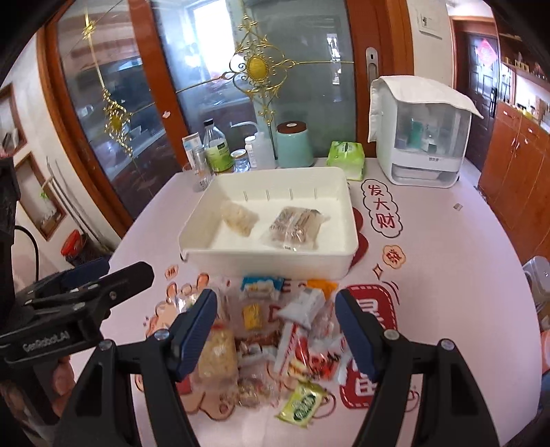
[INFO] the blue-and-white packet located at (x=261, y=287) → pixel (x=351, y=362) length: 18.6 centimetres
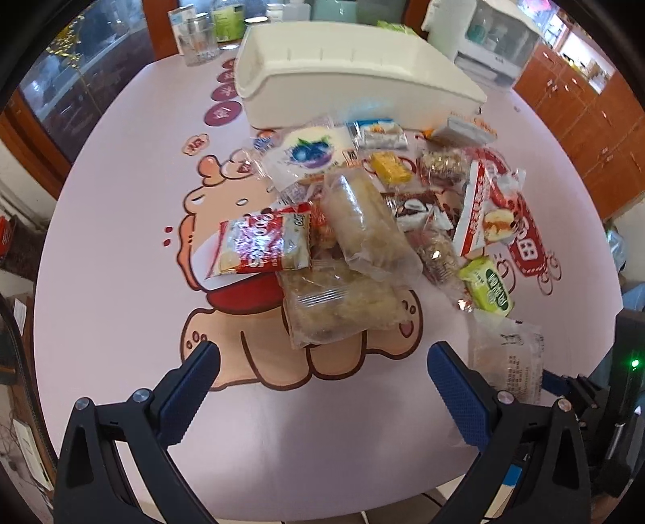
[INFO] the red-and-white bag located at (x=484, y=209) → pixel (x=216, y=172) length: 27.3 centimetres
